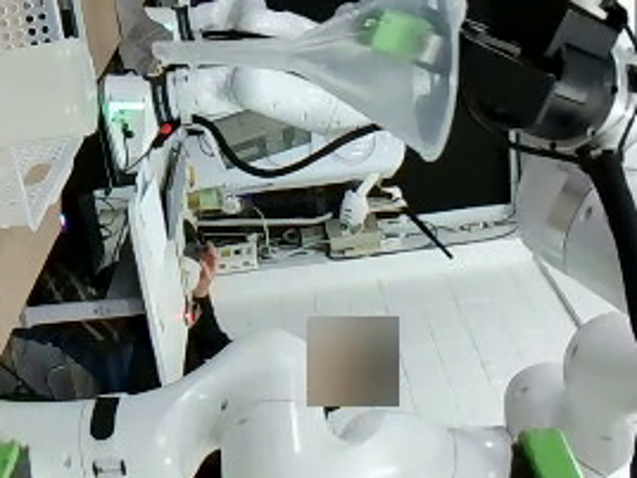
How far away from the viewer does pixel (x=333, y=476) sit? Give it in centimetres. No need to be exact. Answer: 80
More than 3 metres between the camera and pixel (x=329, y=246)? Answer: Yes
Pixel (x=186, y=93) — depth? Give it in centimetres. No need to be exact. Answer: 190
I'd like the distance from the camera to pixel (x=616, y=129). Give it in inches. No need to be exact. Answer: 21
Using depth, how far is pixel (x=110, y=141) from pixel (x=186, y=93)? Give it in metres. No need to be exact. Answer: 0.21
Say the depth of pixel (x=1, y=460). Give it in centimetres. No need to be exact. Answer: 12
